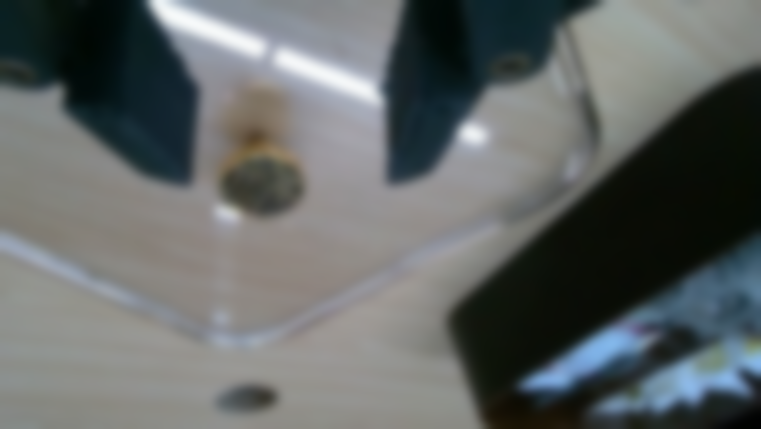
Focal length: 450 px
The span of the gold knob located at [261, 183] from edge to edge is 32 millimeters.
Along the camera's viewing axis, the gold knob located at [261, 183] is 168 millimeters out.
